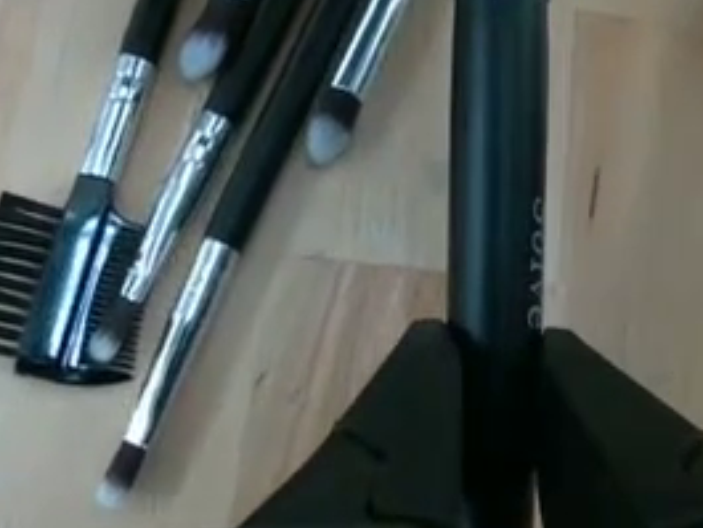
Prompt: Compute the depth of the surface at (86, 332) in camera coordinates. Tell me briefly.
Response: About 12.6 cm.

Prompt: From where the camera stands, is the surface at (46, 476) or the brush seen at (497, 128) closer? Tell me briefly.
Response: Going with the brush seen at (497, 128).

